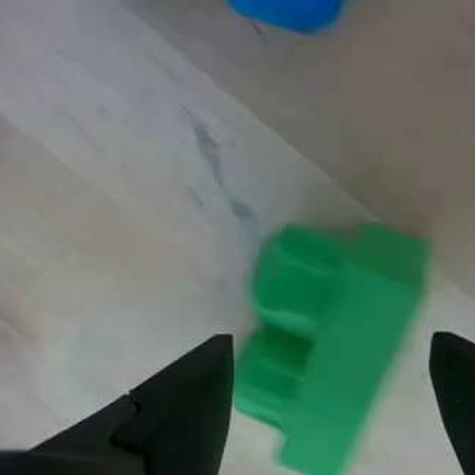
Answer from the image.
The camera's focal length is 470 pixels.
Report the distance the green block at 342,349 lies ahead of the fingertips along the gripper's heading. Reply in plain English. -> Along the tool axis, the green block at 342,349 sits beyond the tool tip by 0.5 cm.
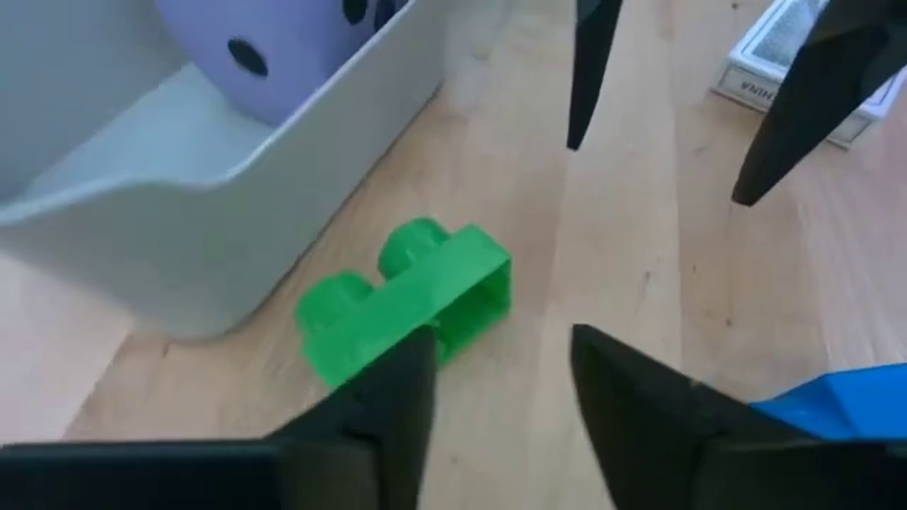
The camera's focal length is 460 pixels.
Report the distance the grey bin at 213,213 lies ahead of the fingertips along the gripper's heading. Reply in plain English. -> Along the tool axis, the grey bin at 213,213 sits beyond the tool tip by 2.1 cm.
